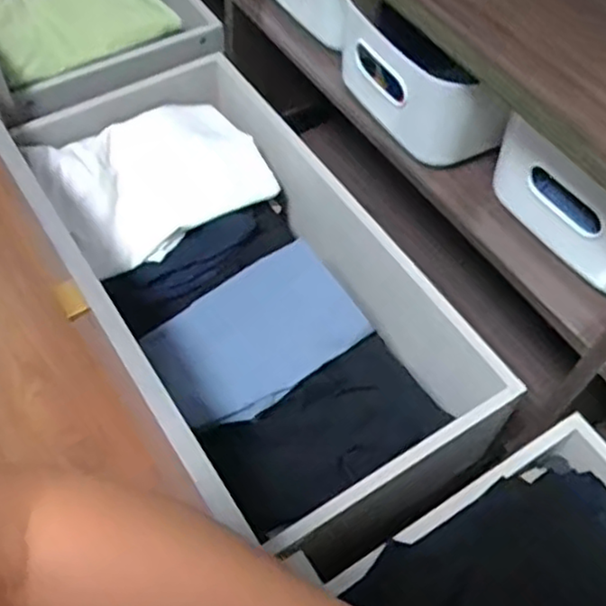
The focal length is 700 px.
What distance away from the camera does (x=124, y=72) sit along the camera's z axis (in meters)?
0.957

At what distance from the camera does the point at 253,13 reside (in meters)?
0.964

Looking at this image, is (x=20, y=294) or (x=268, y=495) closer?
(x=268, y=495)

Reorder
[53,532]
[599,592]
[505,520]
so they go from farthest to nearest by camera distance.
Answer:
[505,520] > [599,592] > [53,532]

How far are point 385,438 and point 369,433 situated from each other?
0.018 meters

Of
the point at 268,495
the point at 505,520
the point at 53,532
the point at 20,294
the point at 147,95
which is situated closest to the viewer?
the point at 53,532

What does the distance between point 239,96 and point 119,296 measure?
0.344 metres

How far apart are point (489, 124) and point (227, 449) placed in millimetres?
418

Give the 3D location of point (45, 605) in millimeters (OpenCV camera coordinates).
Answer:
(-101, 119, 275)

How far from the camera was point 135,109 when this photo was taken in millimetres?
965

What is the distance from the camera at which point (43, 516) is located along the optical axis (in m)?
0.265

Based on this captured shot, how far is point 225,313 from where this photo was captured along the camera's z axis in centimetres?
79.8

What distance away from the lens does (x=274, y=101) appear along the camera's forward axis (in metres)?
1.149

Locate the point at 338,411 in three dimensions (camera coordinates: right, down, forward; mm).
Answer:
(38, 116, 751)

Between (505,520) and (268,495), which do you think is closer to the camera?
(505,520)

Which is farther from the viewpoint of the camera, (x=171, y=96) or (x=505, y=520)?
(x=171, y=96)

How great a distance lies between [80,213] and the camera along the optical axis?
849 mm

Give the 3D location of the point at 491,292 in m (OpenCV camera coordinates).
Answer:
(0.255, -0.014, 0.956)

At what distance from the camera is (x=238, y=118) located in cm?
99.7

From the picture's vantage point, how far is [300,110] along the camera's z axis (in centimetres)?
118.9

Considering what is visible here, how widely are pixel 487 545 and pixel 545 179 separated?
31.9cm

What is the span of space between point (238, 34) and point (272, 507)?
0.680 m

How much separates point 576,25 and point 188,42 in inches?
23.37
